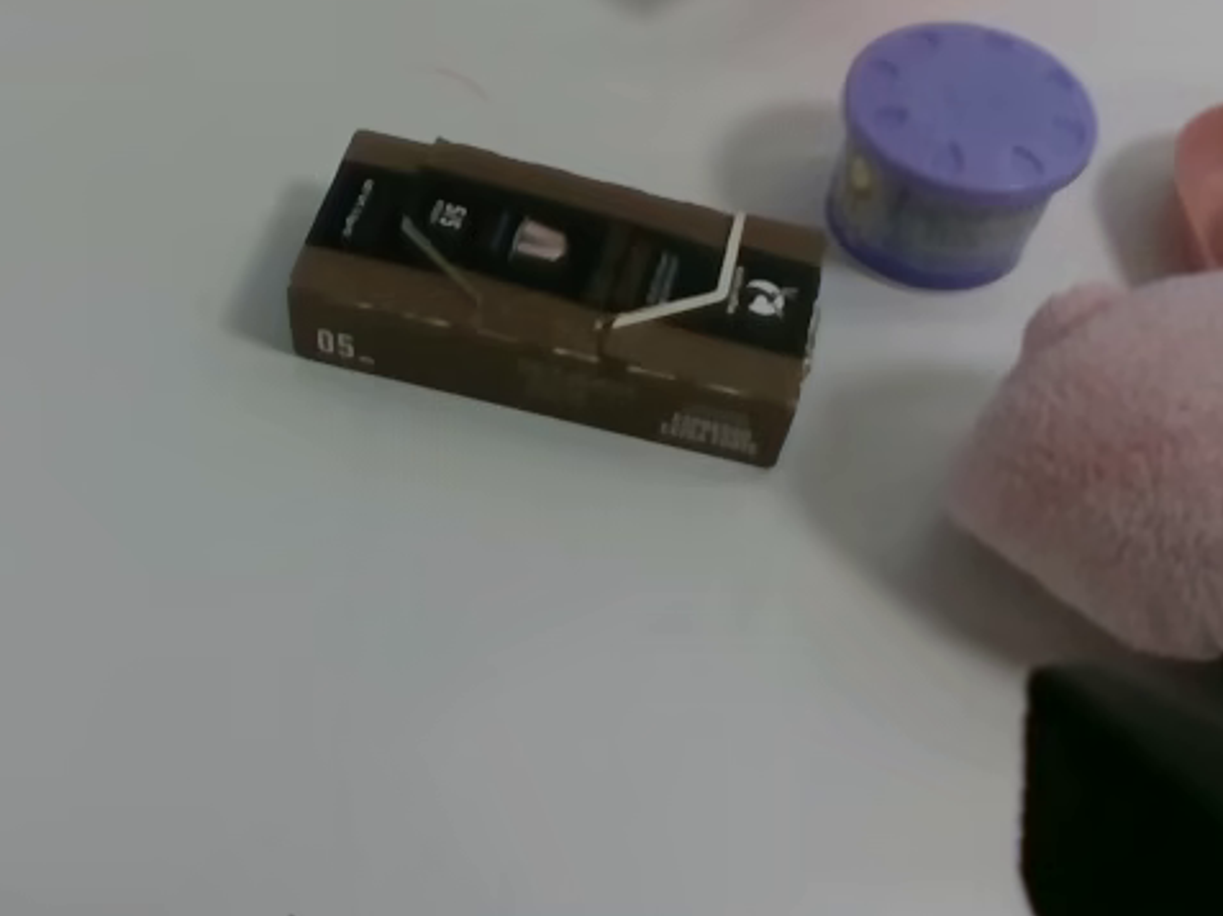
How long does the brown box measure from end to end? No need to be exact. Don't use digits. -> fifteen centimetres
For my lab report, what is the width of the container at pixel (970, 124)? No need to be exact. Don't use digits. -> seven centimetres
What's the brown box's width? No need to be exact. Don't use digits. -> seven centimetres
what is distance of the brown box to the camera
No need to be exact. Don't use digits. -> forty-six centimetres
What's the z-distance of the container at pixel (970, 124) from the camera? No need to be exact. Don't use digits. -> forty-eight centimetres
